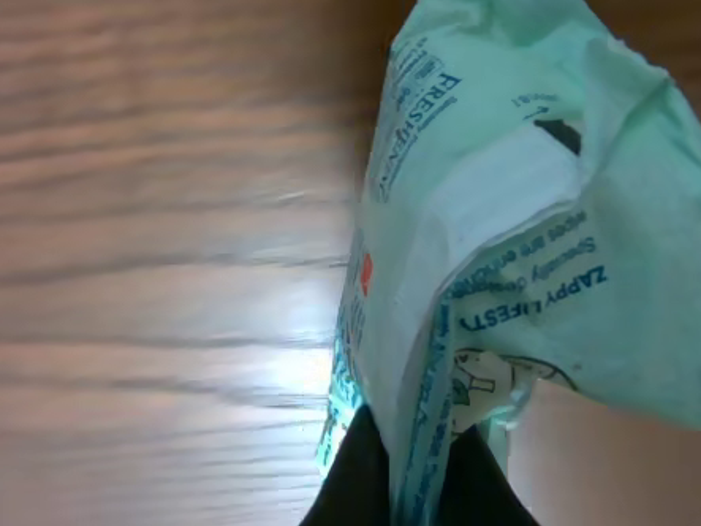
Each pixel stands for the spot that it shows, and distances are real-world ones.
As the crow flies, the spot at column 18, row 268 to the spot at column 253, row 92 is 8 centimeters.
Of the spot at column 56, row 306 and the spot at column 269, row 19, the camera is closer to the spot at column 269, row 19.
The spot at column 64, row 362 is at a depth of 15 centimeters.
The spot at column 391, row 479 and the spot at column 18, row 268 differ in depth, and the closer of them is the spot at column 391, row 479.
Taking depth into account, the spot at column 64, row 362 and the spot at column 269, row 19 are 11 centimeters apart.
Along the camera's viewing axis, the spot at column 193, row 398 is 16 centimeters out.
The camera sees the spot at column 253, row 92 at a depth of 12 centimeters.
